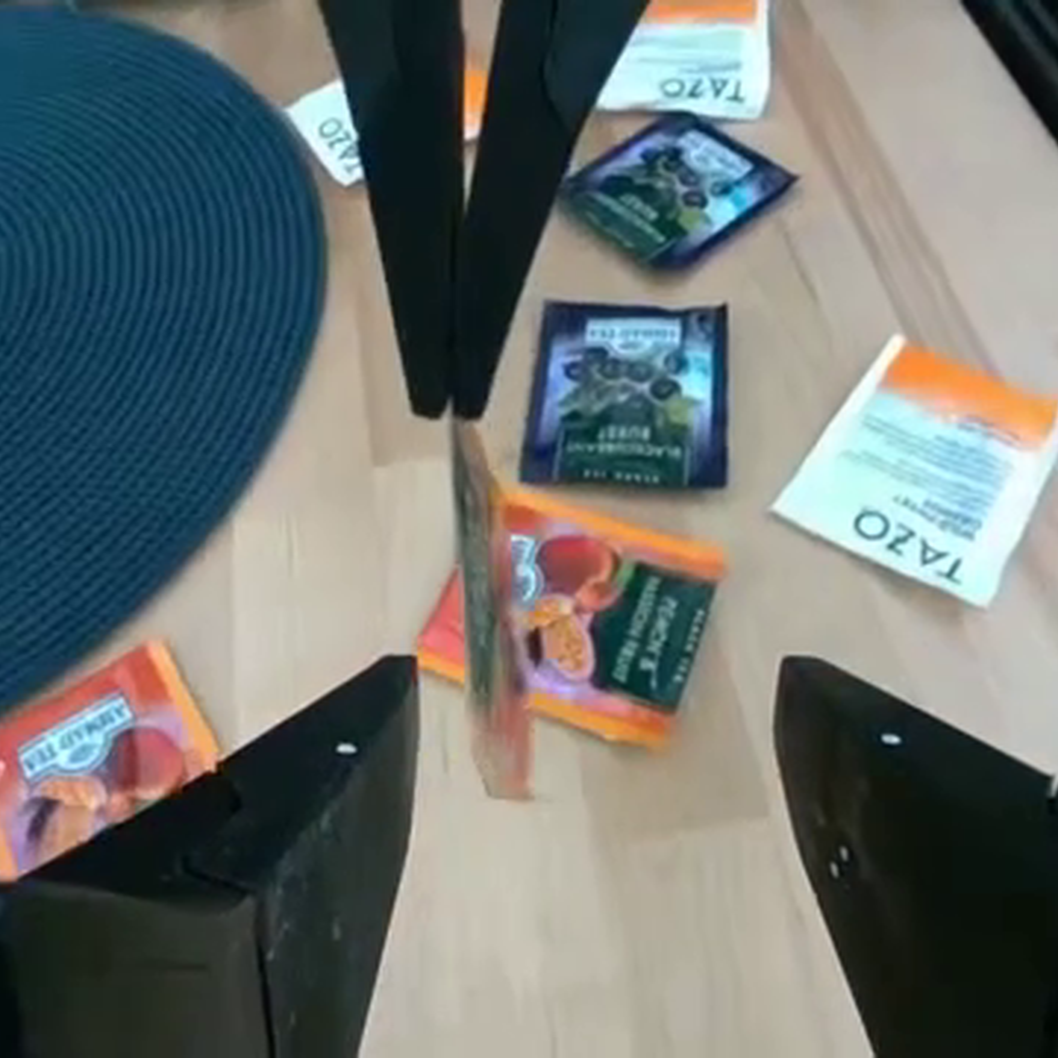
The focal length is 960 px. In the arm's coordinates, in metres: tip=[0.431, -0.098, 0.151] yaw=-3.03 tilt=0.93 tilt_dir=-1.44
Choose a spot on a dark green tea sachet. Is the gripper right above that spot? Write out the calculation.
Dark green tea sachet: at (627, 409)
Where the gripper would land: (561, 946)
Offset right in the image ≈ 0.027 m
Offset up in the image ≈ 0.160 m
Image right, in the arm's axes = (cos(yaw), sin(yaw)) = (cos(-3.03), sin(-3.03)) = (-0.994, -0.111)
Image up, in the arm's axes = (-sin(yaw), cos(yaw)) = (0.111, -0.994)
Move = offset right * image right + offset up * image up = 0.027 * (-0.994, -0.111) + 0.160 * (0.111, -0.994) = (-0.009, -0.162) m
Goal = tip + move = (0.431, -0.098) + (-0.009, -0.162) = (0.422, -0.260) m
Length of the move = sqrt((-0.009)^2 + (-0.162)^2) = 0.162 m
Lined up (within 0.02 m)? 0.162 >= 0.02, so no
